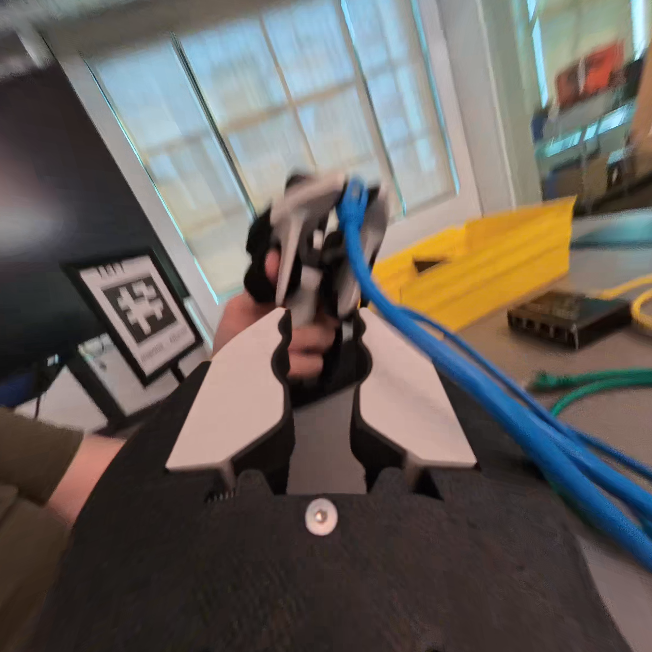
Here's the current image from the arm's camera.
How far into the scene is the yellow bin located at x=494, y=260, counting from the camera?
372 mm.
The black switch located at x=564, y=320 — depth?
277 mm.
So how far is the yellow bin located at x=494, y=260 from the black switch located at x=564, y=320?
127 mm.
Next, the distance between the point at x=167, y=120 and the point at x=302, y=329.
3184 mm.
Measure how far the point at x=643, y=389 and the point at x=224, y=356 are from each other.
303 mm.
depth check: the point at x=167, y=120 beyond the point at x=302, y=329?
Yes.
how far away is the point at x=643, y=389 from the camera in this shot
210 mm.
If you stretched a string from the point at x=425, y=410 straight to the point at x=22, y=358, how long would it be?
1715 mm.
